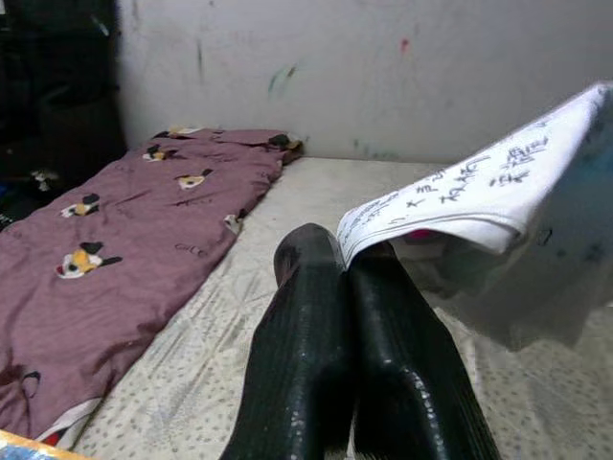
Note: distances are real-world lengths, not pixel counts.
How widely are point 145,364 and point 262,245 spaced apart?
1.201ft

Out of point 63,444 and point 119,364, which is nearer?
point 63,444

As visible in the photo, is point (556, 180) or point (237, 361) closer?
point (556, 180)

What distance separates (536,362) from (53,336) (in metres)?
0.762

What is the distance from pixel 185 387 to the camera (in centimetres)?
56.7

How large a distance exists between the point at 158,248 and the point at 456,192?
33.94 inches

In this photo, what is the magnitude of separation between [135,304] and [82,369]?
0.151 m

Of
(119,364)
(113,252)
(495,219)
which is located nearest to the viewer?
(495,219)

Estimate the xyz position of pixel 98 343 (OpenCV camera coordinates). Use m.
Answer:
(-0.319, 0.179, 0.606)

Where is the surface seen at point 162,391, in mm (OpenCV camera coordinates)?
(-205, 236, 564)

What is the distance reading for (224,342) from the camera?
25.23 inches

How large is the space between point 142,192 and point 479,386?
3.168 feet

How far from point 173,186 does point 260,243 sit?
39.7 cm

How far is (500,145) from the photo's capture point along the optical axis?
0.080m

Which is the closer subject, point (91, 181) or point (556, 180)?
point (556, 180)

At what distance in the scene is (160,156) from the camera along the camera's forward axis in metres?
1.335

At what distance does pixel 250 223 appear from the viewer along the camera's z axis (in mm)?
984

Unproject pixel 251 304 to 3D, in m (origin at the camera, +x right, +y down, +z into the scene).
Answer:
(-0.097, 0.141, 0.720)

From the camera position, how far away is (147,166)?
4.178 feet

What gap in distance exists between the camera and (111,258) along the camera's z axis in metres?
0.841

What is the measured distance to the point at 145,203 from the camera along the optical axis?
1.054 meters

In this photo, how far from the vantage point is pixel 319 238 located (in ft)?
0.269

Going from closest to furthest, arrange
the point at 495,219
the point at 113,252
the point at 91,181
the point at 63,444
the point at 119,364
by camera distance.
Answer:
the point at 495,219
the point at 63,444
the point at 119,364
the point at 113,252
the point at 91,181
